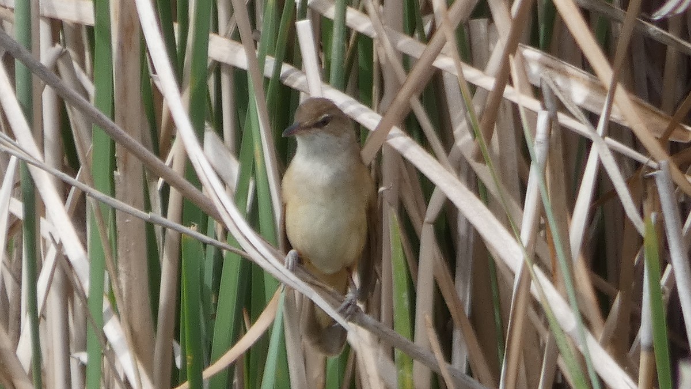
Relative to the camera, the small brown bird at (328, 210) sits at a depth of 711 millimeters.
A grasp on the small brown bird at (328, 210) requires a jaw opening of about 53 millimeters.
